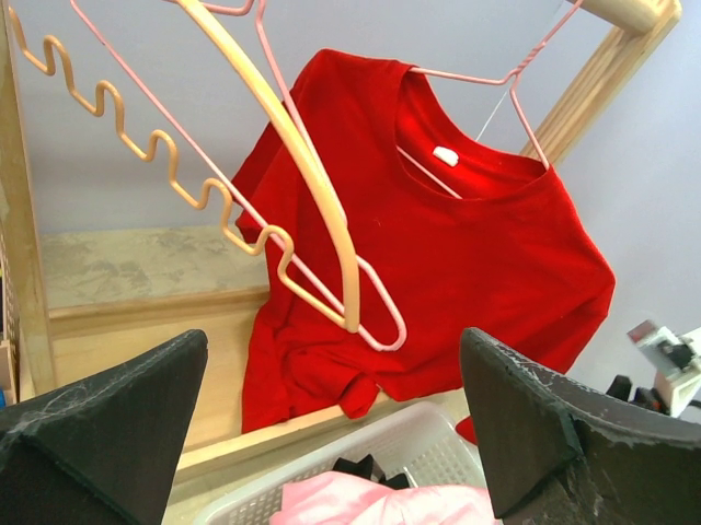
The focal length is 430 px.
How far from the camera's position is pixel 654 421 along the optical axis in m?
0.069

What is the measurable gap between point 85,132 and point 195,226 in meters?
0.240

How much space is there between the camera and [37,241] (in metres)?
0.282

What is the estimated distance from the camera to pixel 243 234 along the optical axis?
61.9 centimetres

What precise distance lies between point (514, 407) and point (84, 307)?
1.901 feet

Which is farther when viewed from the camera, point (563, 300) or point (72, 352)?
point (72, 352)

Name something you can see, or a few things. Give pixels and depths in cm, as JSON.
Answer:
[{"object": "red t-shirt", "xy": [460, 252], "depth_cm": 47.3}]

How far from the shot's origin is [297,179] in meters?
0.546

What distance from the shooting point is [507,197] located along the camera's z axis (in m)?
0.417

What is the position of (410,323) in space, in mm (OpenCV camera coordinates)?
(71, 75, 564)

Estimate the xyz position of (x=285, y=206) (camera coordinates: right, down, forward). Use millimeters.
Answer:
(-93, -79, 562)

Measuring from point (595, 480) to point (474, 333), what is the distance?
71 millimetres

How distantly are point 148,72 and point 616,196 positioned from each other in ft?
2.565

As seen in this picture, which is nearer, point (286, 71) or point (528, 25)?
point (286, 71)

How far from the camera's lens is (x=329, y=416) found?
55.8cm

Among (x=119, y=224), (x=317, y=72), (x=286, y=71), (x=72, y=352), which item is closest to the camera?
(x=317, y=72)

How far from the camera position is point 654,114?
702mm

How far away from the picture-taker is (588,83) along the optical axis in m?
0.459
